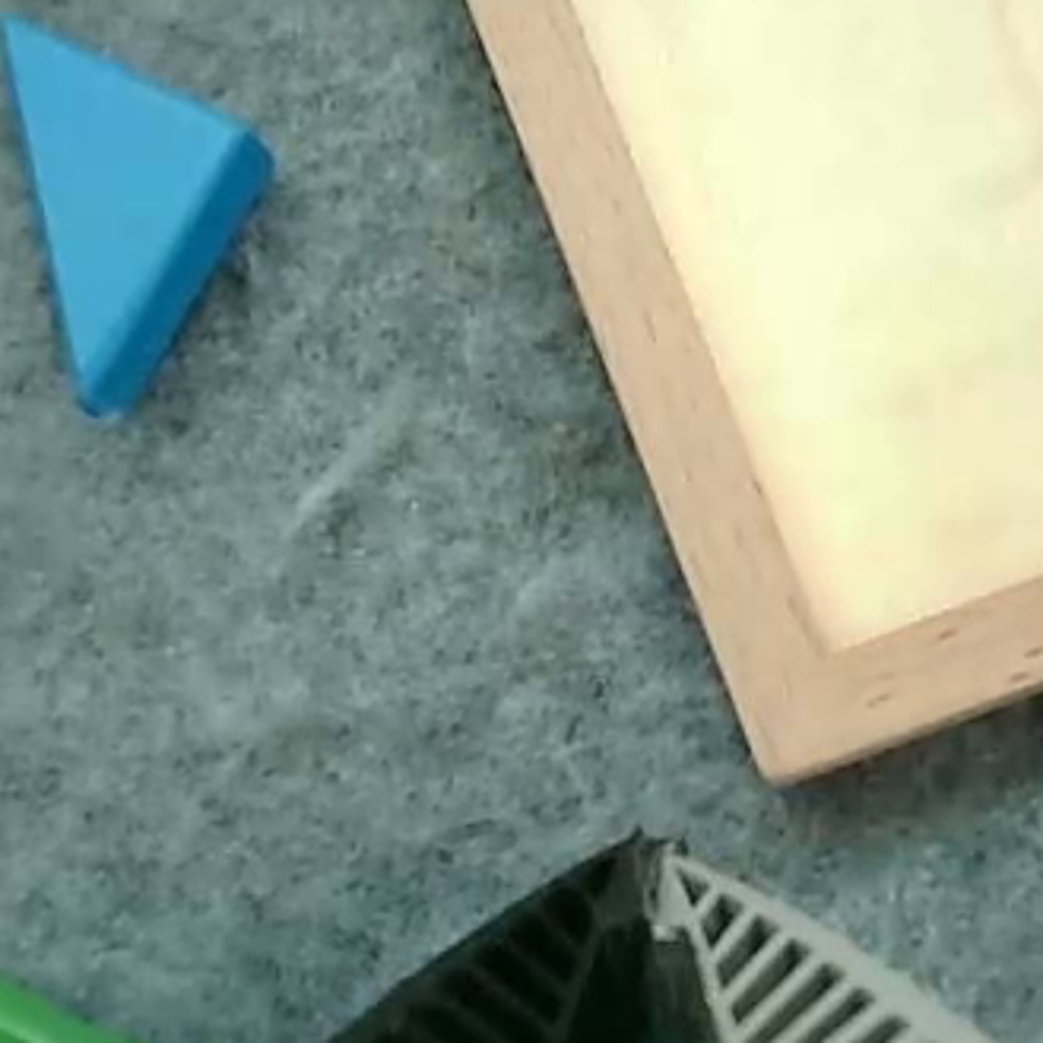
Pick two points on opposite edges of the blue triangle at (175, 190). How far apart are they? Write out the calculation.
True size ≈ 2.4 cm
Edge pixels: (39, 221), (271, 169)
Size in the image = √((271 - 39)² + (221 - 169)²) = 238 px
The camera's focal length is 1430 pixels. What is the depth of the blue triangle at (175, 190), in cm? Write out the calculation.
Distance from the camera = focal length × true size / size in the image = 1430 × 2.4 / 238 = 14.4 cm
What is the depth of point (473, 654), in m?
0.145
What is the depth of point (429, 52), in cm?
15.7
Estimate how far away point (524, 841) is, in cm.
14.2
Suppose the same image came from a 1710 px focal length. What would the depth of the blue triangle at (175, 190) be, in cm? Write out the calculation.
Distance from the camera = focal length × true size / size in the image = 1710 × 2.4 / 238 = 17.2 cm
